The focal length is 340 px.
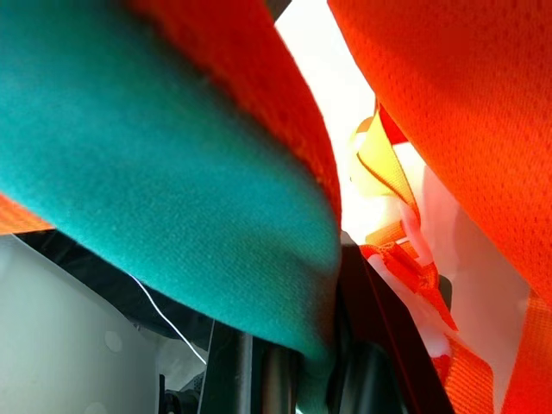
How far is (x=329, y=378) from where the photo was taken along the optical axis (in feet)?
0.220

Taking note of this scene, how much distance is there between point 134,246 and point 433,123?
92 millimetres

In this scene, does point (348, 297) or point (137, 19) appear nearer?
point (137, 19)

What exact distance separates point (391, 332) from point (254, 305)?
25 mm

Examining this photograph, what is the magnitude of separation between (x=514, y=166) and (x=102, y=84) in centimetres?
9.5

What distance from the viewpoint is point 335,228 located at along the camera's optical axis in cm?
6.1

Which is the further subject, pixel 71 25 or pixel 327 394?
pixel 327 394

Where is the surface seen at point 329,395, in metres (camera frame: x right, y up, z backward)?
(0.012, -0.039, -0.069)

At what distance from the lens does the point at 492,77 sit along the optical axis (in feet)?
0.273

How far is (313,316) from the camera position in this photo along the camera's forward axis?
2.38 inches

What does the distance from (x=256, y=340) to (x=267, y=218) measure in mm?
22

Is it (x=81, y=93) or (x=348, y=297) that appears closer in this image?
(x=81, y=93)

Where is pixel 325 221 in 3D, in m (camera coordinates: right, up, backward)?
(0.009, -0.002, -0.058)

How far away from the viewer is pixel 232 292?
5.6 centimetres

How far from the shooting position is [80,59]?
0.041 metres

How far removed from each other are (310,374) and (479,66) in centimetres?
8.3

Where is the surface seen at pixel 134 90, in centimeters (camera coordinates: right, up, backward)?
(-1.8, 1.5, -4.4)

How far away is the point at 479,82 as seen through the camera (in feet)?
0.282

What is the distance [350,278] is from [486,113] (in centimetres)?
5.9

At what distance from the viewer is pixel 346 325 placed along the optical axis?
61mm

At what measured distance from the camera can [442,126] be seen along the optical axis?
0.100 metres
